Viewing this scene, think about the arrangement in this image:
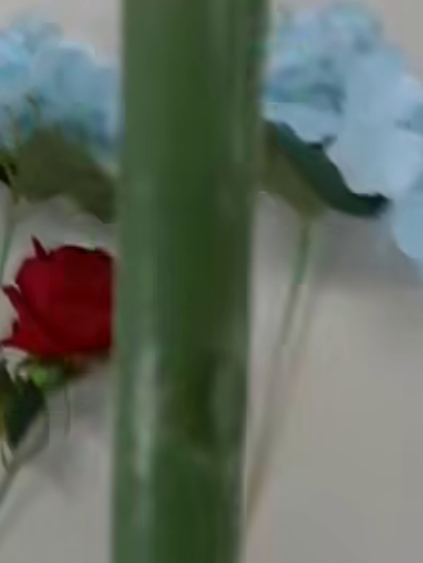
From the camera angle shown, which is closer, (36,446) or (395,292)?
(395,292)

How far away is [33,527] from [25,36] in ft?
0.97

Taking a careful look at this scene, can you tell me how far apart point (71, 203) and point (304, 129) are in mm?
196

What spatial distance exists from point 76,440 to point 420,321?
21.4cm

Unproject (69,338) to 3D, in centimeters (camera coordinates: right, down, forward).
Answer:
(-7.8, 3.1, 40.5)

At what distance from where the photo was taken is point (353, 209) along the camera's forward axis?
0.32 m

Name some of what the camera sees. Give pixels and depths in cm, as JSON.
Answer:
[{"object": "red flower", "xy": [63, 302], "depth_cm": 40.0}]

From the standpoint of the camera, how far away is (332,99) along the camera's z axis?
1.115ft

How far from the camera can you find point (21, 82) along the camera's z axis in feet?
1.37

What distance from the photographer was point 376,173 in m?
0.33

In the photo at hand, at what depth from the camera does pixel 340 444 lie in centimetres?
39.5

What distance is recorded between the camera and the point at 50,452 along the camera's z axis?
45.9 centimetres

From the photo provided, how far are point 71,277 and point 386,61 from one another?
18.9 centimetres

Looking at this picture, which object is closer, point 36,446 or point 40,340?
point 40,340

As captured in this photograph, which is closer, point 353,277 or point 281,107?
point 281,107

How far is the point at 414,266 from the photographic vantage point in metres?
0.40

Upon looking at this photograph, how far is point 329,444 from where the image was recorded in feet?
1.30

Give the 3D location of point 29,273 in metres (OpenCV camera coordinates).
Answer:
(-0.100, -0.004, 0.407)
